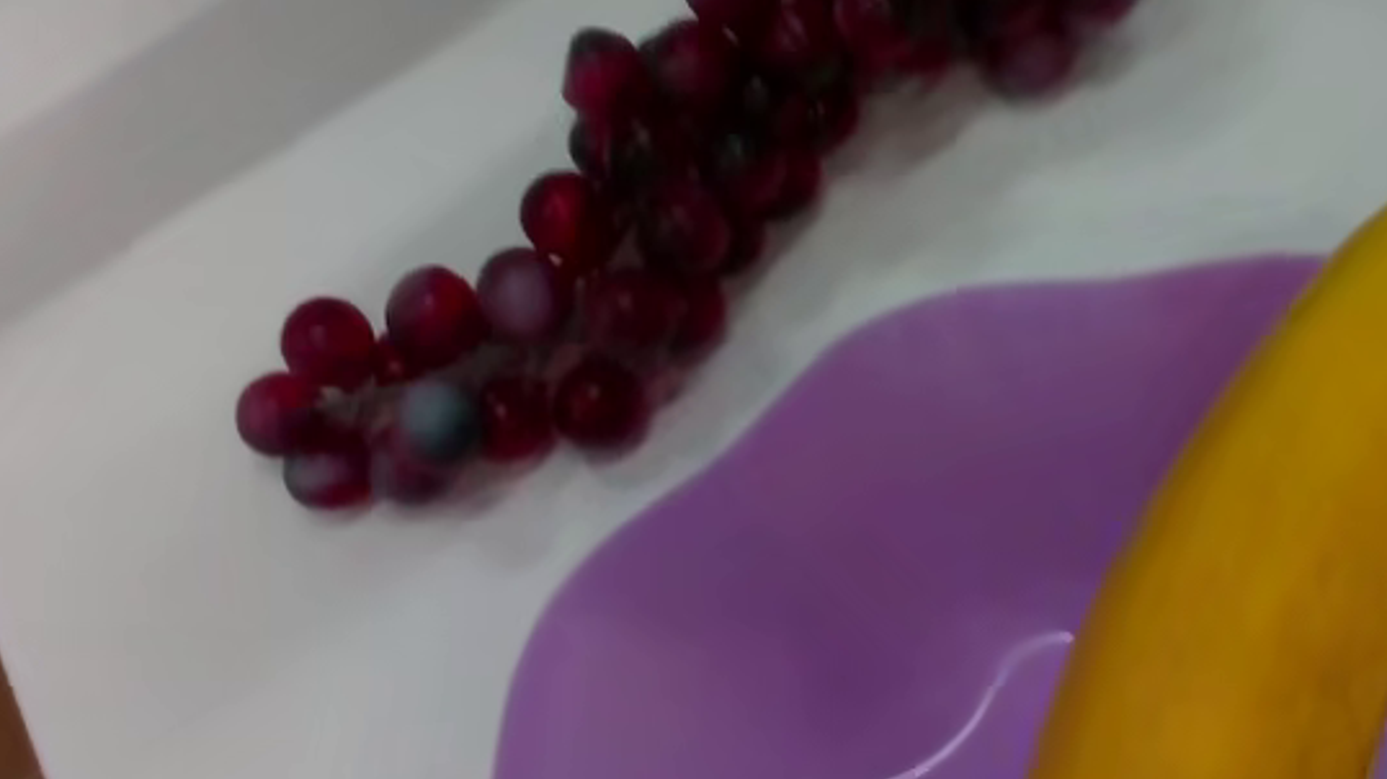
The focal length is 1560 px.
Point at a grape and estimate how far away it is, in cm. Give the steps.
Location: (323, 334)
Edges: (282, 343), (372, 343)
Size in pixels = 372 − 282 = 90 px
True size ≈ 2.0 cm
Distance from the camera = focal length × true size ÷ size in pixels = 1560 × 2.0 ÷ 90 = 34.7 cm
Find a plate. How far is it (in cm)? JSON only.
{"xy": [782, 695], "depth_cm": 29.5}
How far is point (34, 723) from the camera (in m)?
0.35
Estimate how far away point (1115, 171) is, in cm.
36.0
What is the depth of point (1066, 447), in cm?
29.6
